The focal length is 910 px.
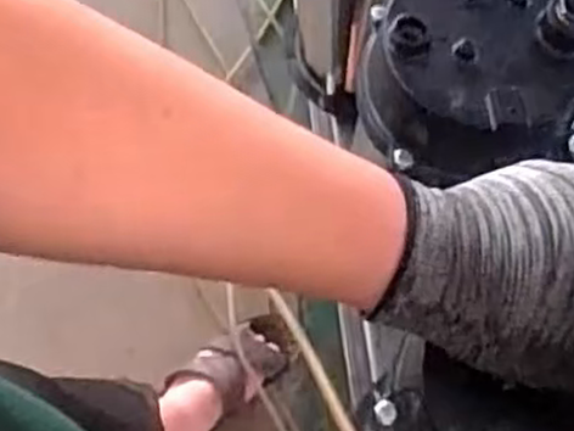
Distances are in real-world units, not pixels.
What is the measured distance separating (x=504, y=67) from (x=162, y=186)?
0.730 feet

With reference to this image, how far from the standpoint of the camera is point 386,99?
0.492 meters

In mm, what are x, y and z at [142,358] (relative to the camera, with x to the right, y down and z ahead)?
(-215, 211, 1389)

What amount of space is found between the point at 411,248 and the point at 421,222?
1.5 centimetres

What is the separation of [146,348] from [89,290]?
12.6 cm

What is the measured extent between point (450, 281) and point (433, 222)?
24 mm

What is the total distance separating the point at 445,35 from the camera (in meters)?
0.465

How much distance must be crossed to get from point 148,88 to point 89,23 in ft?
0.099

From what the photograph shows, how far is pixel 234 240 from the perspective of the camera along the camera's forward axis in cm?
33.7

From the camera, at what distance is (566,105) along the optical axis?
1.507 feet

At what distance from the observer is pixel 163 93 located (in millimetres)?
321

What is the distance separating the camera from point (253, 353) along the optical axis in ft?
4.579

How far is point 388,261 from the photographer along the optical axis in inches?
13.80

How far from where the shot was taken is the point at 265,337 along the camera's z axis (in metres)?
1.420

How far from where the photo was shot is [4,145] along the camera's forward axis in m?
0.290

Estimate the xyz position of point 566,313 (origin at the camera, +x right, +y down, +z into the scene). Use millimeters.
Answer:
(107, 37, 352)

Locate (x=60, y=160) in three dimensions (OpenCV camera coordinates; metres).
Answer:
(-0.075, -0.019, 0.302)
